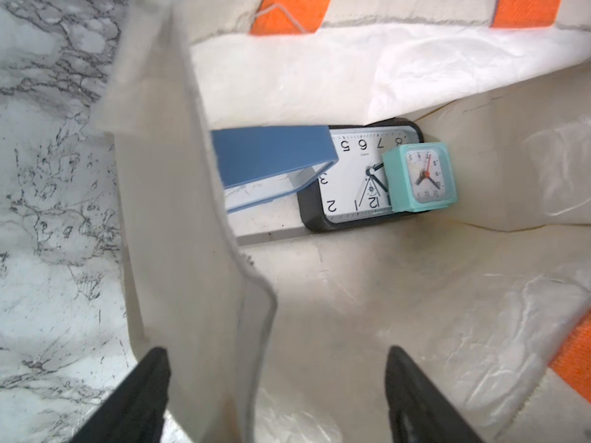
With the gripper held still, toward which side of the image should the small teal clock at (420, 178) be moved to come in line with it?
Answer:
left
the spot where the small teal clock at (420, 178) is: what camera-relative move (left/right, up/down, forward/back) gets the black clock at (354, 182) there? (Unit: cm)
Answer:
6.0 centimetres to the right, then 0.4 centimetres up, then 1.5 centimetres back
